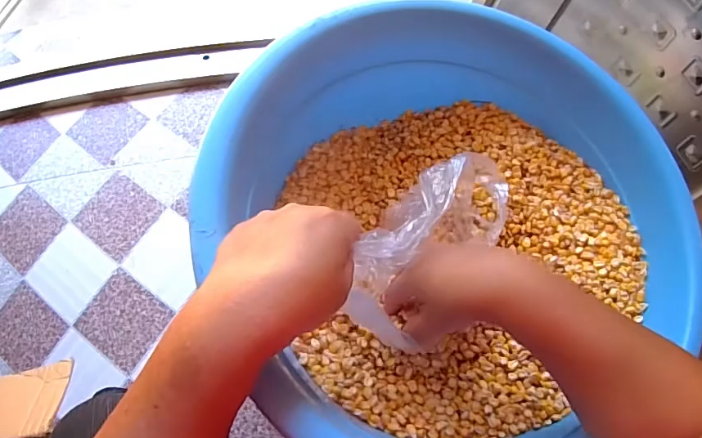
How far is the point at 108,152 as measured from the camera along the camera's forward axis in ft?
2.95

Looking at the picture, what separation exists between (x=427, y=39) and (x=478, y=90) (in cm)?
11.4

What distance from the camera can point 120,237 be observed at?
833 millimetres

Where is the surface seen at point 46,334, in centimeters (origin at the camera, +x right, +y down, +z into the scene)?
(-52.7, 19.4, 73.6)

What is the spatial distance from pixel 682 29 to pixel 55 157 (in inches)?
44.23

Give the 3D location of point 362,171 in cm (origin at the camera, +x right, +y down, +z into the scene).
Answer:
(1.2, -5.1, 53.6)

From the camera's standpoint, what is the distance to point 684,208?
41.9 centimetres

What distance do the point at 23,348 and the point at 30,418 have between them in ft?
1.15

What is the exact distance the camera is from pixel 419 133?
55.0 centimetres

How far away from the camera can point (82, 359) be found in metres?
0.73

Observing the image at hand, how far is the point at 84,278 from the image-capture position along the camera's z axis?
2.576 ft

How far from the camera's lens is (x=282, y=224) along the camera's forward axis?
1.002ft

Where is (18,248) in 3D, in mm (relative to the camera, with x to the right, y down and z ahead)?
(-616, 49, 785)

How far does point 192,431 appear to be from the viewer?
0.24 metres

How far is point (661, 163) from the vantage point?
0.44 m
